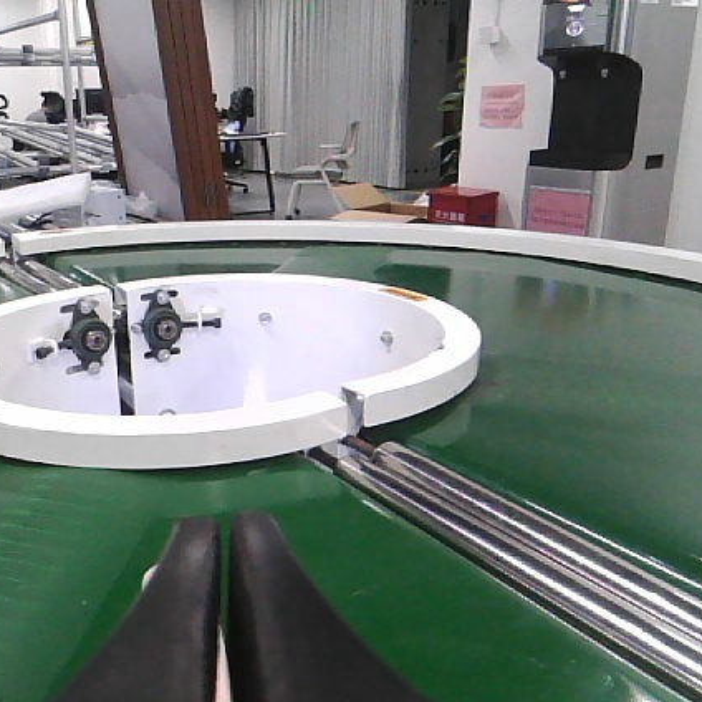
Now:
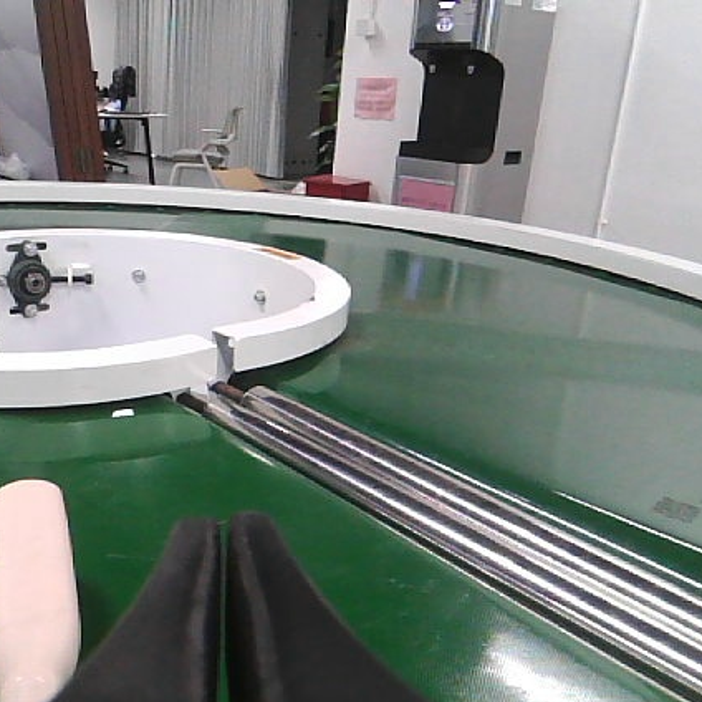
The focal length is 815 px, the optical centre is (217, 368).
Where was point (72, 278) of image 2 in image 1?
[201, 323]
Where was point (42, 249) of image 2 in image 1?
[173, 296]
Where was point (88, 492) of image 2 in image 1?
hidden
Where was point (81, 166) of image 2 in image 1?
[206, 201]
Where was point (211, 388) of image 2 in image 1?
[341, 441]
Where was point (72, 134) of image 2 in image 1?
[196, 172]
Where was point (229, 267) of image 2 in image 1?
[354, 308]
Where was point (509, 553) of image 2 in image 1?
[653, 630]
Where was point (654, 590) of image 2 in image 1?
out of view
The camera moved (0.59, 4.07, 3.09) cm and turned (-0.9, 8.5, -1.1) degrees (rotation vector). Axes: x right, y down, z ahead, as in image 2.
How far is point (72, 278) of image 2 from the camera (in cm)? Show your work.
In image 1: (201, 323)
Lens distortion: small
Without the rotation = (201, 323) rotated by (0.9, -8.5, 1.1) degrees = (80, 308)
Parallax in y = 308 − 278 = 30 px
Pixels from centre = 308 − 368 = -60 px
Depth = (focal length × move down − pixels from centre × move ahead) ÷ parallax = (815 × 4.07 − (-60) × 3.09) ÷ 30 = (3317.05 − (-185.4)) ÷ 30 = 3502.45 ÷ 30 = 116.7 cm
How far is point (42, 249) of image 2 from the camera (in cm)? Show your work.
In image 1: (173, 296)
Lens distortion: small
Without the rotation = (173, 296) rotated by (0.9, -8.5, 1.1) degrees = (51, 280)
Parallax in y = 280 − 249 = 31 px
Pixels from centre = 280 − 368 = -88 px
Depth = (focal length × move down − pixels from centre × move ahead) ÷ parallax = (815 × 4.07 − (-88) × 3.09) ÷ 31 = (3317.05 − (-271.92)) ÷ 31 = 3588.97 ÷ 31 = 115.8 cm
